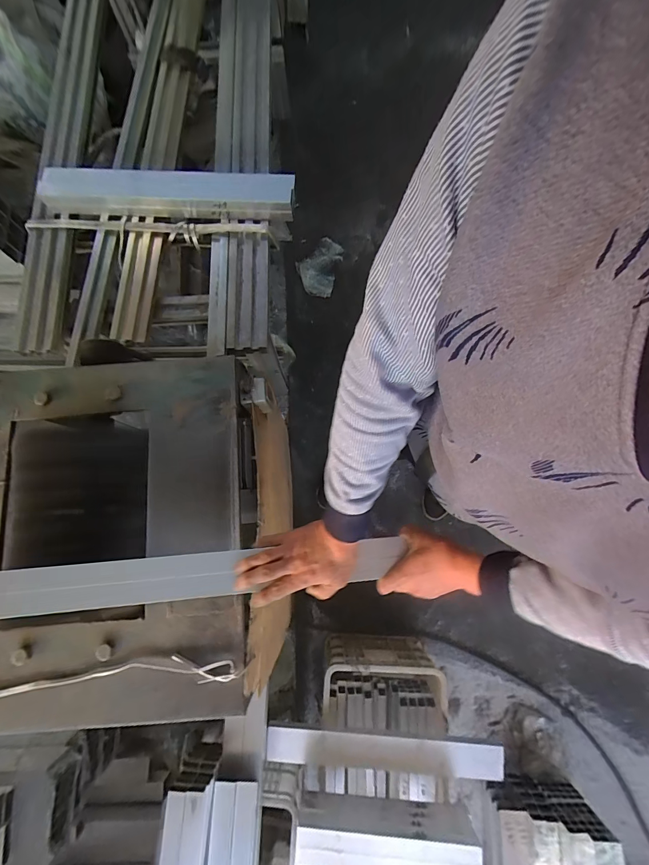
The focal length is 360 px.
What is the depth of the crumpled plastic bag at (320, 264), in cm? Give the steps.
Endpoints: (328, 237), (309, 295)
Real size ≈ 26.4 cm
Apparent size = √((328 − 309)² + (295 − 237)²) = 61 px
Depth = focal length × real size / apparent size = 360 × 26.4 / 61 = 155.8 cm
